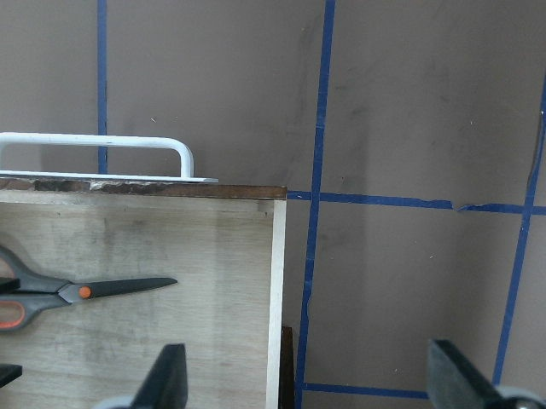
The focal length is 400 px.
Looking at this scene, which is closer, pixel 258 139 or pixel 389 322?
pixel 258 139

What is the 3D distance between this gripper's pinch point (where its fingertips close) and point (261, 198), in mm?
132

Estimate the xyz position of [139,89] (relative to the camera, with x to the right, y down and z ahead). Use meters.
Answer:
(-0.146, -0.126, 0.429)

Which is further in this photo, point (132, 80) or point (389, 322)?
point (389, 322)

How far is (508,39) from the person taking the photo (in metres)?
0.41

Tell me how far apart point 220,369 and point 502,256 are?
0.33 metres

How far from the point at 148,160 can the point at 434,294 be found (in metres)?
0.36

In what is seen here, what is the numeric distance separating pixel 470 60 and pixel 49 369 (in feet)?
1.66

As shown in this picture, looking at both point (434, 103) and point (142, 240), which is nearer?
point (142, 240)

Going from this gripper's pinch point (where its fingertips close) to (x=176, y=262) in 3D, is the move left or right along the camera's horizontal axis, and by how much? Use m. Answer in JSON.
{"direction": "left", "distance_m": 0.097}

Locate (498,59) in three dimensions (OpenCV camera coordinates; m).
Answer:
(0.233, -0.153, 0.409)

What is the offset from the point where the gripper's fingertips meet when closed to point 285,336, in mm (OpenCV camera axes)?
(1, 92, 296)

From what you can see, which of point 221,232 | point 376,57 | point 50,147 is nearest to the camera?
point 221,232

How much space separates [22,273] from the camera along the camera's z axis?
339 millimetres

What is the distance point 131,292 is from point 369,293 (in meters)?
0.26

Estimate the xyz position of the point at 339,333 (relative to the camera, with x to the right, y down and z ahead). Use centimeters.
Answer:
(7.6, 15.1, 46.7)

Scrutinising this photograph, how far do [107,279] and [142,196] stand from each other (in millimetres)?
96

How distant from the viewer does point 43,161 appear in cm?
44.6

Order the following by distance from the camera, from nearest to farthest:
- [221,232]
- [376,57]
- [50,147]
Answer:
[221,232], [376,57], [50,147]

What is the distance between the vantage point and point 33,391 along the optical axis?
1.162 feet

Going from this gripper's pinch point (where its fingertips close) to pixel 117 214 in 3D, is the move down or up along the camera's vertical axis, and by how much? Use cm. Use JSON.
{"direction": "up", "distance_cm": 5.1}

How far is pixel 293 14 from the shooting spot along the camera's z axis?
1.344 feet

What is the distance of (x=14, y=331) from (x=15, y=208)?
11.1cm

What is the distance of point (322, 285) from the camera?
45.9 centimetres

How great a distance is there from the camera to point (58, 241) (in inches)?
13.63

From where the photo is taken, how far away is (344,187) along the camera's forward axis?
1.438 feet

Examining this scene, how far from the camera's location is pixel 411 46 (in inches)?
16.16
